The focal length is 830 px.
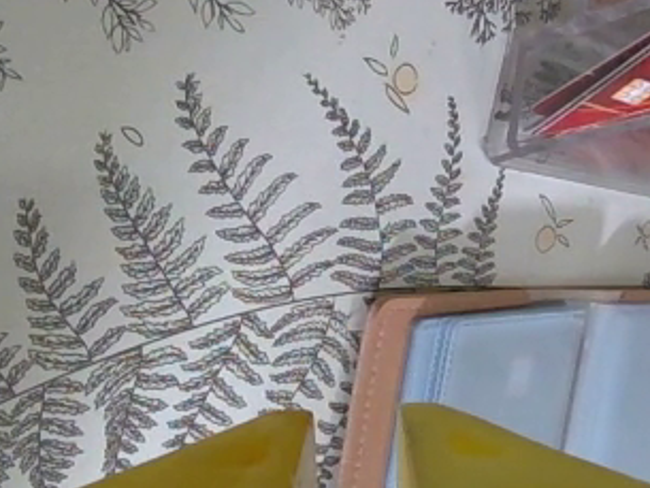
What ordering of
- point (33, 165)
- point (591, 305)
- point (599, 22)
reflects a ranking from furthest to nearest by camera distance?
point (591, 305) → point (599, 22) → point (33, 165)

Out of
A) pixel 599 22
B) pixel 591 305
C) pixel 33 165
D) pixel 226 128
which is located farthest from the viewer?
pixel 591 305

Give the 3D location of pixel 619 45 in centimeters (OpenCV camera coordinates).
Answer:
(6.9, -4.6, 18.9)

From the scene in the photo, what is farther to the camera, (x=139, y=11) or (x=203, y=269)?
(x=203, y=269)

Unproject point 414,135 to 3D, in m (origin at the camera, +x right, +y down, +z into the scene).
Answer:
(0.021, -0.026, 0.197)

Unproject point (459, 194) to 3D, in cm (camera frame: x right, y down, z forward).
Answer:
(3.4, -1.3, 21.2)

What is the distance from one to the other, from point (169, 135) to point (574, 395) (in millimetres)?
147

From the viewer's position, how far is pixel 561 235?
241 mm

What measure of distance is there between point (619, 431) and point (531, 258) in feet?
0.23

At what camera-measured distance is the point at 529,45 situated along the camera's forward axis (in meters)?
0.21

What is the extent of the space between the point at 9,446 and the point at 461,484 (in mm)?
109

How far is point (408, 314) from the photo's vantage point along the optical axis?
20.2cm

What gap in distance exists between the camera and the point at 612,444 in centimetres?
26.4

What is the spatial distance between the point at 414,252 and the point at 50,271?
9.0 cm

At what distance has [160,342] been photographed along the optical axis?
170 millimetres

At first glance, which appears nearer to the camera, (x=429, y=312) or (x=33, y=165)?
(x=33, y=165)

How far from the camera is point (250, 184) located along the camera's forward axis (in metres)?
0.17

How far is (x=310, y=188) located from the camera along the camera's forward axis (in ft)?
0.60

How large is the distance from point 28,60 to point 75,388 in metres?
0.06

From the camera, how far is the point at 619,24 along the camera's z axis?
7.38 inches

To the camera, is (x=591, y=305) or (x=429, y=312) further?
(x=591, y=305)

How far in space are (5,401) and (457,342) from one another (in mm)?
104

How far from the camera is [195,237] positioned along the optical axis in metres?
0.17
